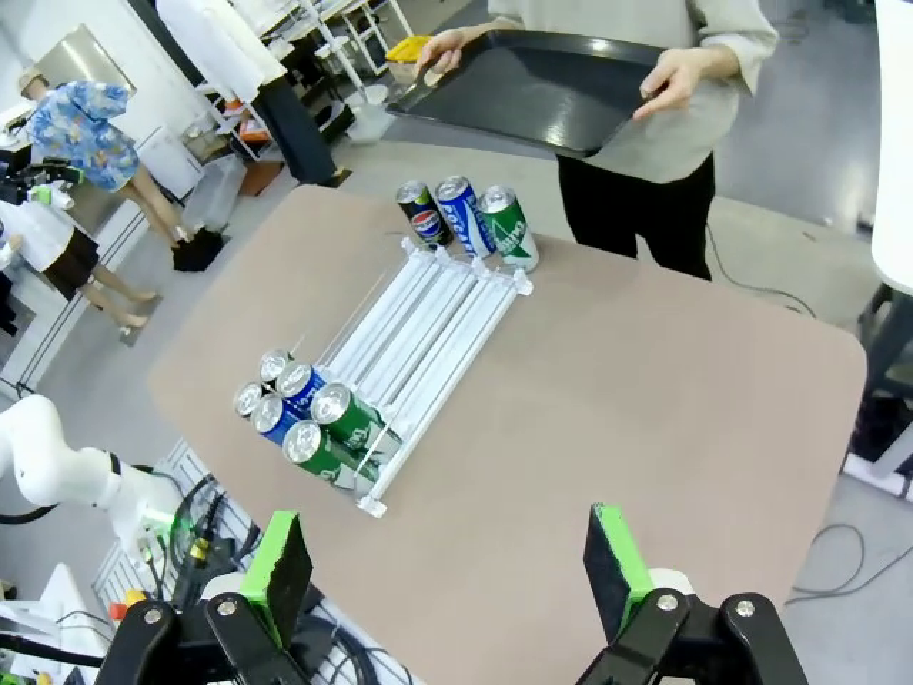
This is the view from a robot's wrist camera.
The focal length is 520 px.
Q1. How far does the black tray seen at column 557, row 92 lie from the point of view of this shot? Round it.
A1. 27 in

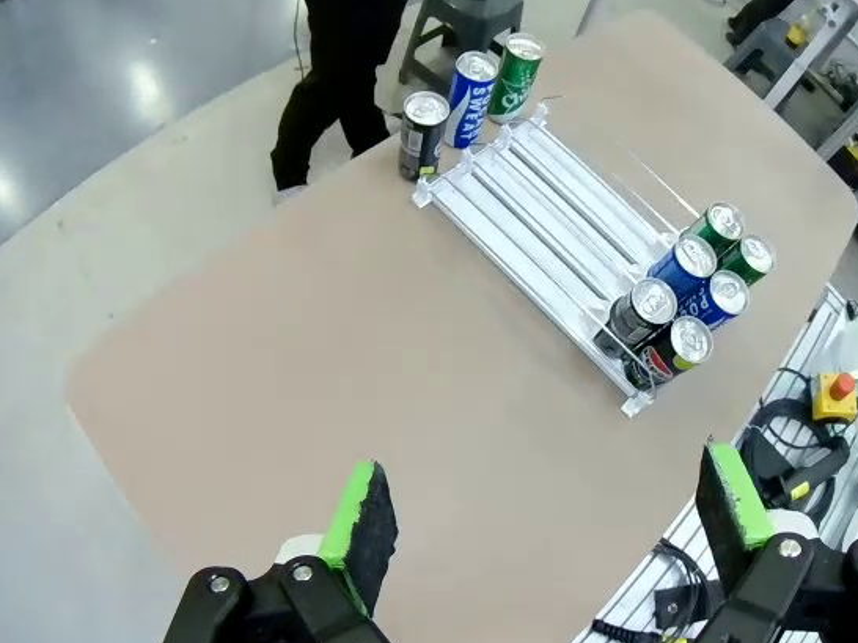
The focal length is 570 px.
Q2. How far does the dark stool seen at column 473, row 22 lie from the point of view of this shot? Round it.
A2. 63 in

